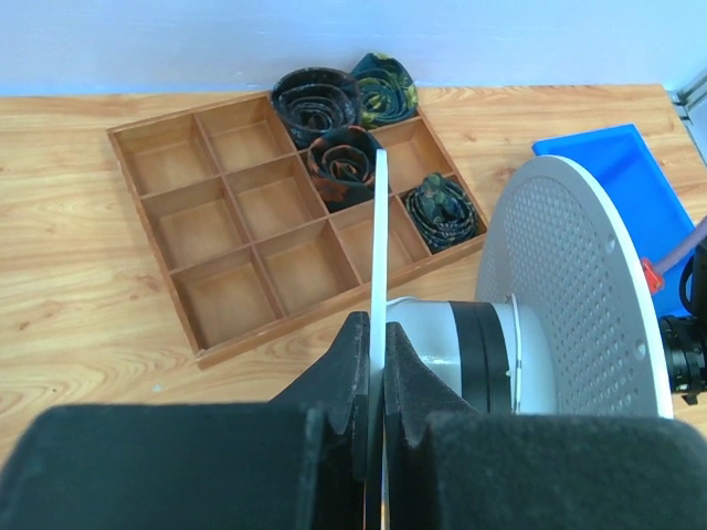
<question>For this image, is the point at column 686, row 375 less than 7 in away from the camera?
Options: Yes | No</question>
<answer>No</answer>
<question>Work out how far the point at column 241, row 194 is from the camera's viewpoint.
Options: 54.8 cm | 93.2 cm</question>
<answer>54.8 cm</answer>
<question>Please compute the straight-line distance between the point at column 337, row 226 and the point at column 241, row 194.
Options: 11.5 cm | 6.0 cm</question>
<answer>11.5 cm</answer>
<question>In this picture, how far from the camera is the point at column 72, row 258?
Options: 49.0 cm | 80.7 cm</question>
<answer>49.0 cm</answer>
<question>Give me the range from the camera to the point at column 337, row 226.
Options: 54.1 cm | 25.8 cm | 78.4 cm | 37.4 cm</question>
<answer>54.1 cm</answer>
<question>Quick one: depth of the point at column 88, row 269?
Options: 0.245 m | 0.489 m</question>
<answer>0.489 m</answer>
